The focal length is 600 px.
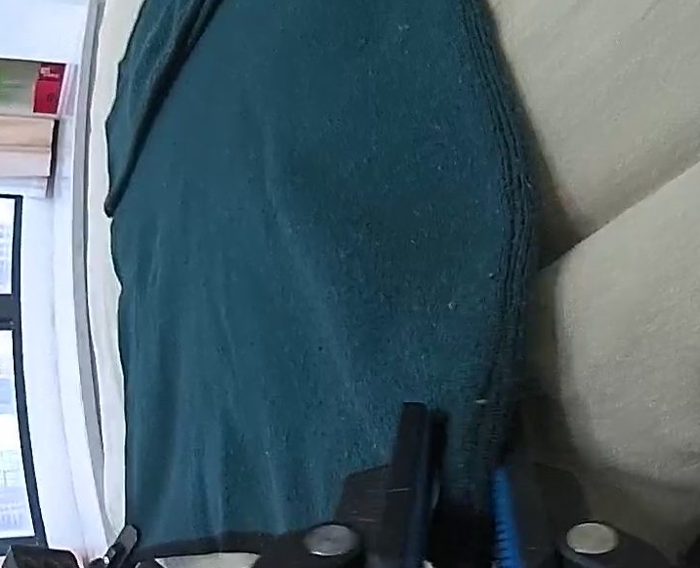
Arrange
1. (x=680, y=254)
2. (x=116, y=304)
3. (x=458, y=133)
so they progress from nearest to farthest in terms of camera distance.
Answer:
1. (x=680, y=254)
2. (x=458, y=133)
3. (x=116, y=304)

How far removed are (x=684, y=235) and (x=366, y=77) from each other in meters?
0.13

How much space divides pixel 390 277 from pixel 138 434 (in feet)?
1.18

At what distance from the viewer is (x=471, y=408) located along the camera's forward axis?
131 mm

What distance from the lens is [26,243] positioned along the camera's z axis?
2367 mm

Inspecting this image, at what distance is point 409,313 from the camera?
16.4 cm

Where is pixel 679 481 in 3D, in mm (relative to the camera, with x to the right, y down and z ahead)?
(70, 44, 112)

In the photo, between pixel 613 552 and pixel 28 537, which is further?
pixel 28 537

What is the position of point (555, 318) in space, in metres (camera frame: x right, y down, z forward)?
(0.046, 0.008, 0.131)

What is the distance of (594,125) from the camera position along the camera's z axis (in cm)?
12.8

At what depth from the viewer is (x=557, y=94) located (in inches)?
5.33

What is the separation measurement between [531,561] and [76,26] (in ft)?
8.04

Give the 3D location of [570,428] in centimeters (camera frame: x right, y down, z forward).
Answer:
(4.9, 3.3, 12.7)

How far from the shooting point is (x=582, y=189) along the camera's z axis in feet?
0.43

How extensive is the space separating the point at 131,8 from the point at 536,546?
2.456 feet

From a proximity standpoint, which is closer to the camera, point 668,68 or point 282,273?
point 668,68

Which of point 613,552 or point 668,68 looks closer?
point 613,552

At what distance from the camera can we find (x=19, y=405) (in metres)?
2.18

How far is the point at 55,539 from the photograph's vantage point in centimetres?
215.8

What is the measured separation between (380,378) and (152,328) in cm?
30.7

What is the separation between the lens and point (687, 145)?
10.8 centimetres

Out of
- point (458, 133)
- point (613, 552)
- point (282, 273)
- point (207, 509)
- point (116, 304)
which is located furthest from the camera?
point (116, 304)

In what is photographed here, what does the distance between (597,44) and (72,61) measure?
248.8 cm
